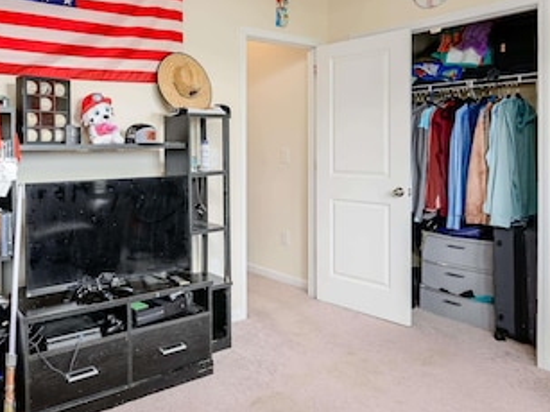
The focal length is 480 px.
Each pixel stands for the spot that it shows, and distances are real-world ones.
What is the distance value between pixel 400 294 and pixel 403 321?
0.19 m

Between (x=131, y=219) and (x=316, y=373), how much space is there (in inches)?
53.5

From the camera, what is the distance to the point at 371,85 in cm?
370

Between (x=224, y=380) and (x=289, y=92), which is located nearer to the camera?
(x=224, y=380)

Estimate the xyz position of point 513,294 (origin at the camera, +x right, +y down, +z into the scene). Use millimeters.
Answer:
(1519, 550, 3582)

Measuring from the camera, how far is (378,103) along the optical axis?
3.66 m

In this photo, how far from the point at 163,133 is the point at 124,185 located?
0.61m

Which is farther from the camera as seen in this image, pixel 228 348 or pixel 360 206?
pixel 360 206

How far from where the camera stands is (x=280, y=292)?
4312 millimetres

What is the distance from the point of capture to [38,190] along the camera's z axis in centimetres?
224

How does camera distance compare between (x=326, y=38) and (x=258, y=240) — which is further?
(x=258, y=240)

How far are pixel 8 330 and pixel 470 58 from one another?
11.9 ft

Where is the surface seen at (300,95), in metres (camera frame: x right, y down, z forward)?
(0.19, -0.99, 4.24)

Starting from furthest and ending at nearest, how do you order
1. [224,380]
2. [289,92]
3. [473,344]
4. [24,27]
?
1. [289,92]
2. [473,344]
3. [224,380]
4. [24,27]

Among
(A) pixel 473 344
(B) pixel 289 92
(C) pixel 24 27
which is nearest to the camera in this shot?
(C) pixel 24 27

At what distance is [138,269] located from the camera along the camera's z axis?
269 centimetres

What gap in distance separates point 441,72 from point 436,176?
2.77 ft

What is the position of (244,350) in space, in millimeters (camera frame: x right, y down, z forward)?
(-223, 889, 3136)

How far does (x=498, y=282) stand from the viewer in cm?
364

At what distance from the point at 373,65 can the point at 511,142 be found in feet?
3.47

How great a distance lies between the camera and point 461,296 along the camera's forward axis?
3.95m

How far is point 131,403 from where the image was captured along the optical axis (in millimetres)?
2435

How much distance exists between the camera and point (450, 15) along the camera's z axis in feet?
11.0
